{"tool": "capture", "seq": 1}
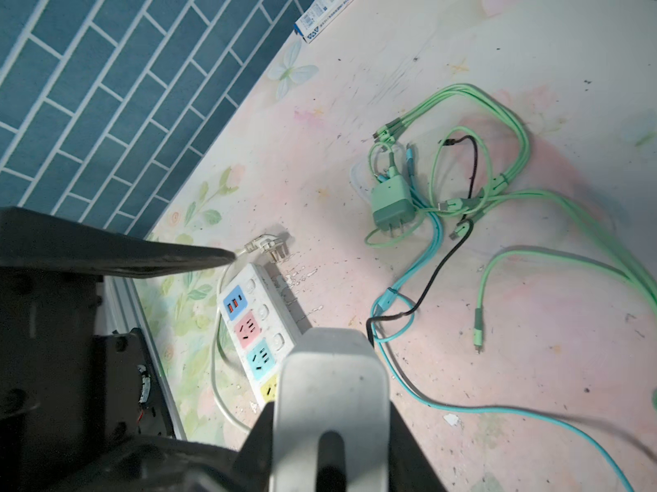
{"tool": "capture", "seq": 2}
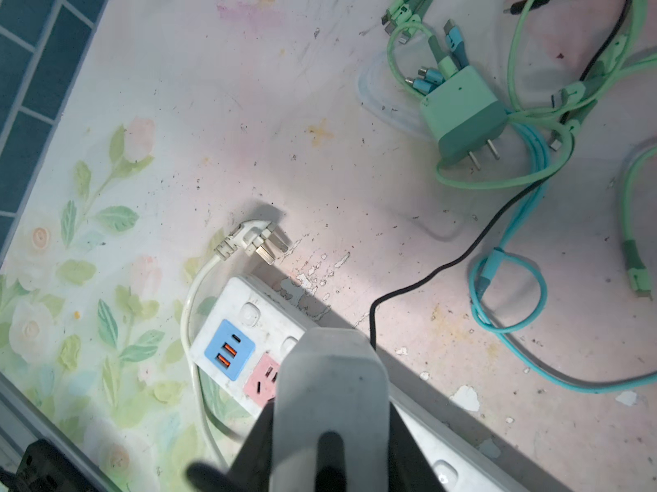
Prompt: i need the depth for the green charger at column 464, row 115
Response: 19.0 cm.

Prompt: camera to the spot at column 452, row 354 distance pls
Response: 20.8 cm.

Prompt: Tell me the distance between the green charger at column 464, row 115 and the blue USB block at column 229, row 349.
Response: 23.5 cm.

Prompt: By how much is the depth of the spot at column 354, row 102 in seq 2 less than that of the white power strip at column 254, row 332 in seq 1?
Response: 10.4 cm.

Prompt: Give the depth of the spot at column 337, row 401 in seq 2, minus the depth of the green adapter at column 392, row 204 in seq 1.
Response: -23.1 cm.

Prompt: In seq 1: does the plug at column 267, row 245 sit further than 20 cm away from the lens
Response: Yes.

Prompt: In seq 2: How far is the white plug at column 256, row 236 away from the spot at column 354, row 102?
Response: 13.5 cm.

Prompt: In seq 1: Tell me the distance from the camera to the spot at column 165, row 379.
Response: 43.9 cm.

